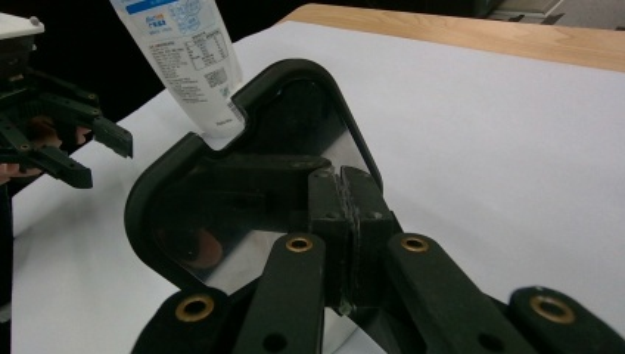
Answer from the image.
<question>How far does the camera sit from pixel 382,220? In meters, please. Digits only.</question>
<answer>0.077</answer>
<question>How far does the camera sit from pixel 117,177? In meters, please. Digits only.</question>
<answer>0.402</answer>
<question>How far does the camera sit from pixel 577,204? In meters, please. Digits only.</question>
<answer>0.196</answer>
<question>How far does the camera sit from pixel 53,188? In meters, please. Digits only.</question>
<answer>0.444</answer>
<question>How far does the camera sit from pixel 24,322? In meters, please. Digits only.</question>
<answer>0.296</answer>
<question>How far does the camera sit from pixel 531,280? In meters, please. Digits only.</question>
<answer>0.178</answer>
